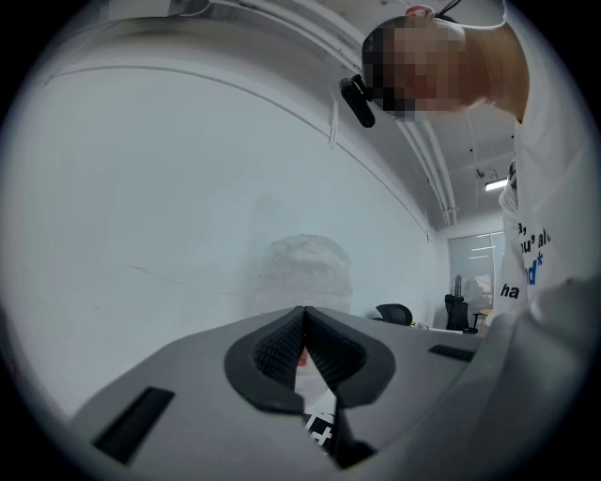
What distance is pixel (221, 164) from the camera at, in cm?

42.9 cm

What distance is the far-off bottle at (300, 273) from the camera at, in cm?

28.6 cm

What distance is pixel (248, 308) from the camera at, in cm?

41.0 cm

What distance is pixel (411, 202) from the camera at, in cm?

159.6 cm

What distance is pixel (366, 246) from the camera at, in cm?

80.8 cm

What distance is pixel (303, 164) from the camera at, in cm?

63.3 cm

